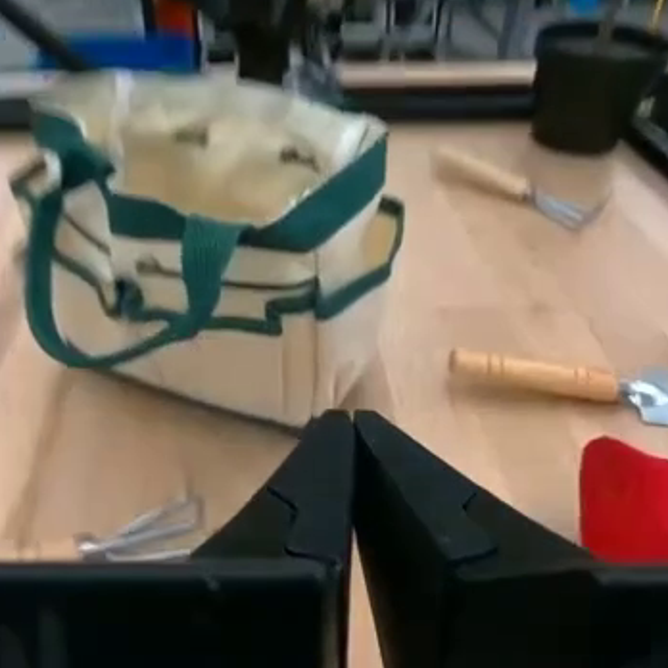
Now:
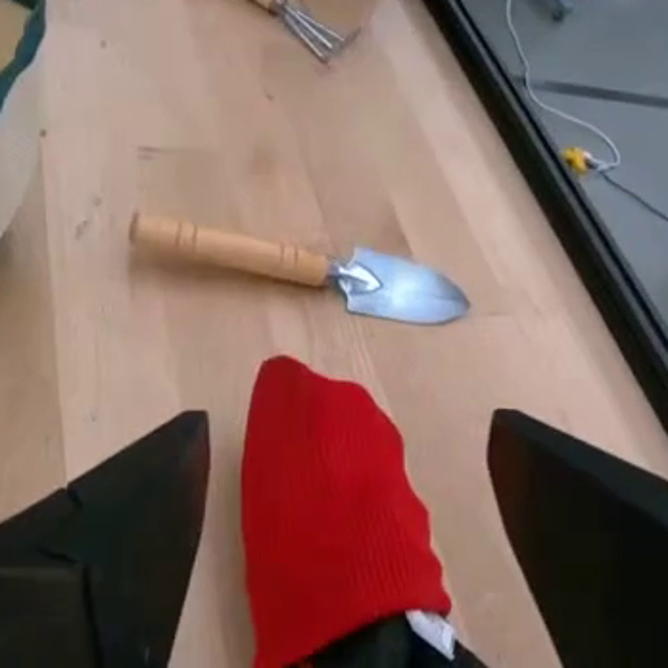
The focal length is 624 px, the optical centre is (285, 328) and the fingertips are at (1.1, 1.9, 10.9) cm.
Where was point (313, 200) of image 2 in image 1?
[591, 336]
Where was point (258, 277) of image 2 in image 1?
[555, 396]
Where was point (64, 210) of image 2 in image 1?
[392, 355]
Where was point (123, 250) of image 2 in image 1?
[441, 380]
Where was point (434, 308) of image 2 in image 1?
out of view
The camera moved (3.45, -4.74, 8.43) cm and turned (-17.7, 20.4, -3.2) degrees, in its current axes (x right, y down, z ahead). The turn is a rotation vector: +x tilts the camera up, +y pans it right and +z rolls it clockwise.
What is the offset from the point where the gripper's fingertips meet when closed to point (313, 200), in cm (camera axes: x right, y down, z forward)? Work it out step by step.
Same point in image 1: (591, 336)
Lens distortion: small
Corrected for the turn = (591, 336) rotated by (17.7, -20.4, 3.2) degrees = (357, 155)
Shift in y = 155 - 200 = -45 px
Pixels from centre = 155 - 328 = -173 px
Depth = (focal length * move down - pixels from centre * move ahead) / shift = (624 * (-4.74) - (-173) * 8.43) / (-45) = (-2957.76 - (-1458.39)) / (-45) = -1499.37 / (-45) = 33.3 cm
Right of the camera = (x - centre x) * depth / focal length = (313 - 285) * 33.3 / 624 = 1.5 cm
Down from the camera = (y - centre y) * depth / focal length = (200 - 328) * 33.3 / 624 = -6.8 cm
Offset = (right, down, depth) - fingertips = (1.5, -6.8, 33.3) - (1.1, 1.9, 10.9) = (0.4, -8.7, 22.4) cm
Between the fingers? no
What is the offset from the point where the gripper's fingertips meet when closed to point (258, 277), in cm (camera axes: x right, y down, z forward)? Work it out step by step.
Same point in image 1: (555, 396)
Lens distortion: small
Corrected for the turn = (555, 396) rotated by (17.7, -20.4, 3.2) degrees = (319, 210)
Shift in y = 210 - 277 = -67 px
Pixels from centre = 210 - 328 = -118 px
Depth = (focal length * move down - pixels from centre * move ahead) / shift = (624 * (-4.74) - (-118) * 8.43) / (-67) = (-2957.76 - (-994.74)) / (-67) = -1963.02 / (-67) = 29.3 cm
Right of the camera = (x - centre x) * depth / focal length = (258 - 285) * 29.3 / 624 = -1.3 cm
Down from the camera = (y - centre y) * depth / focal length = (277 - 328) * 29.3 / 624 = -2.4 cm
Offset = (right, down, depth) - fingertips = (-1.3, -2.4, 29.3) - (1.1, 1.9, 10.9) = (-2.4, -4.3, 18.4) cm
Between the fingers? no
